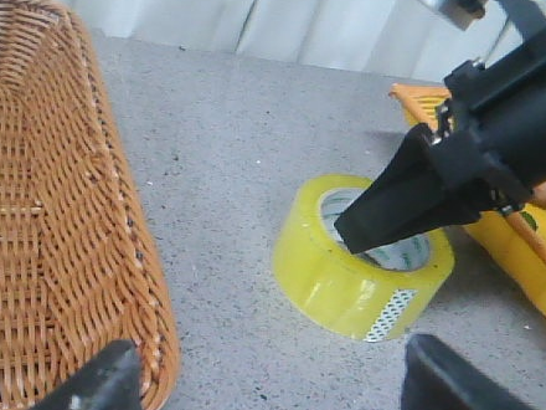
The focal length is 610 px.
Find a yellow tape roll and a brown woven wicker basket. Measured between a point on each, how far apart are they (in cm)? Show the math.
Yellow tape roll: pixel (360, 300), depth ≈ 36.3 cm
Brown woven wicker basket: pixel (15, 259), depth ≈ 32.0 cm
Offset in the image plane ≈ 18.8 cm
Depth offset = 36.3 - 32.0 = 4.3 cm
Distance = √(offset in the image plane² + depth offset²) = √(18.8² + 4.3²) = 19.3 cm
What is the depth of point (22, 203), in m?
0.353
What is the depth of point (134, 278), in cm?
27.2
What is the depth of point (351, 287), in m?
0.360
